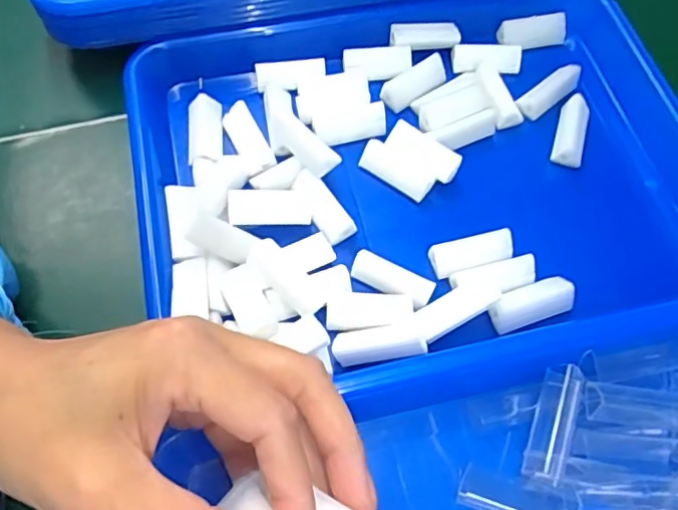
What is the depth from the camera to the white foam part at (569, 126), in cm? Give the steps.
Edges: (580, 94), (564, 166)
Actual size parallel to the image plane: about 4.7 cm
Size in pixels = sqrt((580 - 564)^2 + (166 - 94)^2) = 74 px
Focal length: about 570 px
Depth = focal length * actual size / size in pixels = 570 * 4.7 / 74 = 36.2 cm
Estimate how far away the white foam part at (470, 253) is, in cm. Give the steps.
Edges: (430, 264), (512, 240)
Actual size parallel to the image plane: about 4.7 cm
Size in pixels = sqrt((512 - 430)^2 + (264 - 240)^2) = 85 px
Depth = focal length * actual size / size in pixels = 570 * 4.7 / 85 = 31.5 cm
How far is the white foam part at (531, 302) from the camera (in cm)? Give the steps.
Edges: (490, 319), (575, 288)
Actual size parallel to the image plane: about 4.9 cm
Size in pixels = sqrt((575 - 490)^2 + (319 - 288)^2) = 90 px
Depth = focal length * actual size / size in pixels = 570 * 4.9 / 90 = 31.0 cm
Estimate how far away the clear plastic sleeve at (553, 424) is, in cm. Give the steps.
Edges: (570, 364), (540, 480)
Actual size parallel to the image plane: about 5.8 cm
Size in pixels = sqrt((570 - 540)^2 + (480 - 364)^2) = 120 px
Depth = focal length * actual size / size in pixels = 570 * 5.8 / 120 = 27.6 cm
